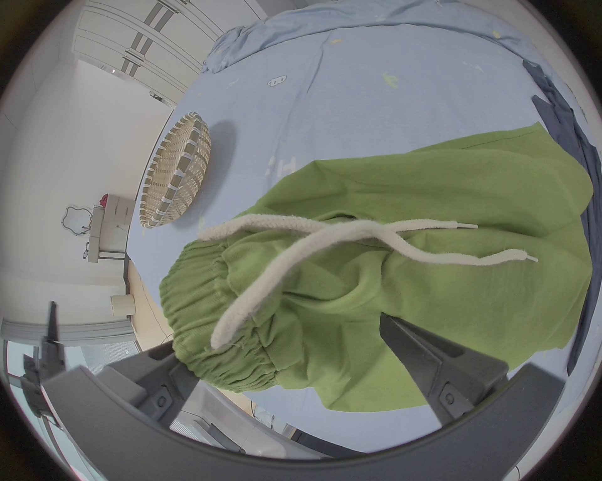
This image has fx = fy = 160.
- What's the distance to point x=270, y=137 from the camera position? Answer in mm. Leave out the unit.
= 240
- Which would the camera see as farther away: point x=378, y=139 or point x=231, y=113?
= point x=231, y=113
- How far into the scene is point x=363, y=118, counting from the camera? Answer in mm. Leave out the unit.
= 180
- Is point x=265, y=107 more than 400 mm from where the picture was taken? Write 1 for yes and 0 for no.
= 0
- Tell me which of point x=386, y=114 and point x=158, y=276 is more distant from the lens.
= point x=158, y=276
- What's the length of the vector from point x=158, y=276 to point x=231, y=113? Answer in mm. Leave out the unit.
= 470
